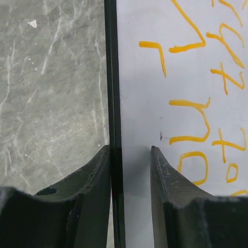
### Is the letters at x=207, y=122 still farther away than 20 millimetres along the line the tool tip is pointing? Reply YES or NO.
YES

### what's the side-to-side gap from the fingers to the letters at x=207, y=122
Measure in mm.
Right: 60 millimetres

